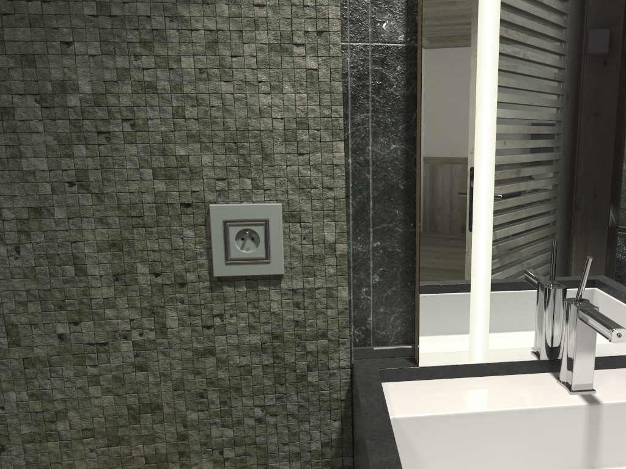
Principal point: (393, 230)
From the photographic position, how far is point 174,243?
36.9 inches

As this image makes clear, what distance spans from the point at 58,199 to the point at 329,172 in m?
0.45

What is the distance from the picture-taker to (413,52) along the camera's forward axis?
93 centimetres

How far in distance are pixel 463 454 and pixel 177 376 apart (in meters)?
0.53

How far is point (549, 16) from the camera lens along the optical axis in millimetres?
909

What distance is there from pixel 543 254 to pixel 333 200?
396mm

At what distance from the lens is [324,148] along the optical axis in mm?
940

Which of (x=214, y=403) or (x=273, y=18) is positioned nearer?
(x=273, y=18)

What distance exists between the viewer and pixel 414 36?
3.05ft

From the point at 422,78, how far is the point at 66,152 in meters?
0.61

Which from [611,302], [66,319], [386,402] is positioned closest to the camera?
[386,402]

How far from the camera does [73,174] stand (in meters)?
0.89

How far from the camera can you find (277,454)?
103 cm

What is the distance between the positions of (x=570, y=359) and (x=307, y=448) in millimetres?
526

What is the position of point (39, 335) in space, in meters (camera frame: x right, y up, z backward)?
(-0.62, -0.18, -0.93)

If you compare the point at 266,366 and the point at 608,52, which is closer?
the point at 608,52

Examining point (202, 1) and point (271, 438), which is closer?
point (202, 1)

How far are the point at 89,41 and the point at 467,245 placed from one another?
0.71 meters

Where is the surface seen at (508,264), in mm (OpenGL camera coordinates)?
(211, -63, -979)

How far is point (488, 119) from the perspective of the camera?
93cm

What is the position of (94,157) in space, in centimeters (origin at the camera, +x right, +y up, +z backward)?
(-50, 12, -89)

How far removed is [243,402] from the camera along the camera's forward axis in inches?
39.5

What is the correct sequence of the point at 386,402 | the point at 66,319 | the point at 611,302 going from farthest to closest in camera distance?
the point at 611,302 → the point at 66,319 → the point at 386,402
